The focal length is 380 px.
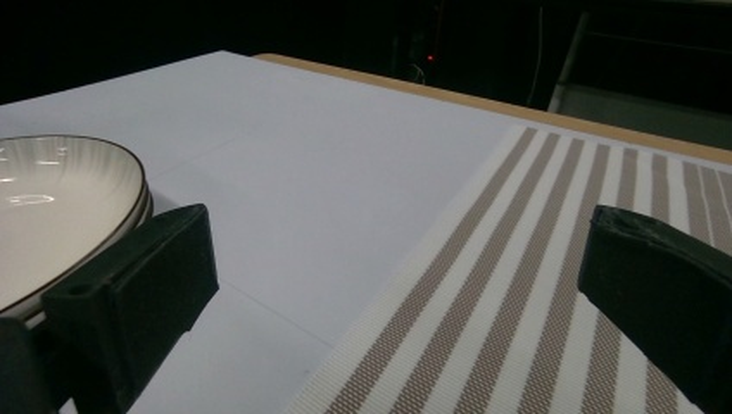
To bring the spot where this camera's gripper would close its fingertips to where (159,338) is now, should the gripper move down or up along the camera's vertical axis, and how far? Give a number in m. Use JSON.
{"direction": "down", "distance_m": 0.018}

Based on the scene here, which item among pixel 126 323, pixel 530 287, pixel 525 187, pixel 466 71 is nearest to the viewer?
pixel 126 323

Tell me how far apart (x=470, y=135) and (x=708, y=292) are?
0.334 m

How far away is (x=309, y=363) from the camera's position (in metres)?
0.174

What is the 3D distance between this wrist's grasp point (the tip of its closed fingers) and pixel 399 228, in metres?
0.145

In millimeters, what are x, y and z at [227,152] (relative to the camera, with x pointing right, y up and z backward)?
(-126, 49, -342)

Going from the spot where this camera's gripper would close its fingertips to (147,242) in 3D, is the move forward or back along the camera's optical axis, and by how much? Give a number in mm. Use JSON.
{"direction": "back", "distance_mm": 43}

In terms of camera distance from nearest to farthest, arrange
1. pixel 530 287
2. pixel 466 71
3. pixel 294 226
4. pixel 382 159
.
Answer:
pixel 530 287
pixel 294 226
pixel 382 159
pixel 466 71

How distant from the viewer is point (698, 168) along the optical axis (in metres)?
0.323

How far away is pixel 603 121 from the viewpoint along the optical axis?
1469 mm

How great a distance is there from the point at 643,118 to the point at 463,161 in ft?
4.735

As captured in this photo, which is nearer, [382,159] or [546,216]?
[546,216]

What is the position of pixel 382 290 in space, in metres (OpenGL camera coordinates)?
(0.010, -0.047, -0.211)

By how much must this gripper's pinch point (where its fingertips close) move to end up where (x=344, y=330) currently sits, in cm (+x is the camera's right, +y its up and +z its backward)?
(-1.9, -5.6, -7.7)

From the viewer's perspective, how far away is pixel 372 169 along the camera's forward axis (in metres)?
0.320

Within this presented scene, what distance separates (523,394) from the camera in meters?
0.162

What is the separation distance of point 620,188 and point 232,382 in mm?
307

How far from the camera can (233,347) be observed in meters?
0.181

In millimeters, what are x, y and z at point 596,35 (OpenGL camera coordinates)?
(850, 631, -1369)

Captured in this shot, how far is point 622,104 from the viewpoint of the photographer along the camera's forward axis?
1407 mm

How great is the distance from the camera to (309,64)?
613 mm

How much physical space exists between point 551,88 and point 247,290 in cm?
165.3

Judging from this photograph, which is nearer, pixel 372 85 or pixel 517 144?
pixel 517 144

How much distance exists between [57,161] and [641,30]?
167.9 cm

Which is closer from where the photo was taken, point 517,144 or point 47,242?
point 47,242

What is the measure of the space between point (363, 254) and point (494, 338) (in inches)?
3.53

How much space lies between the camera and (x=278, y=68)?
0.554 metres
